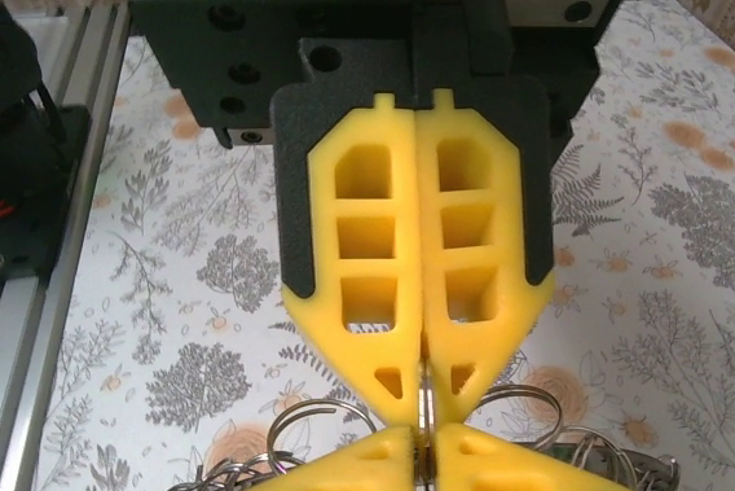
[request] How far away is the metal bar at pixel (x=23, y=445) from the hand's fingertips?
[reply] Around 31.2 centimetres
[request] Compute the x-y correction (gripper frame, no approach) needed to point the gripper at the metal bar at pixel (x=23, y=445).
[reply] 22.9 centimetres to the left; 15.1 centimetres down
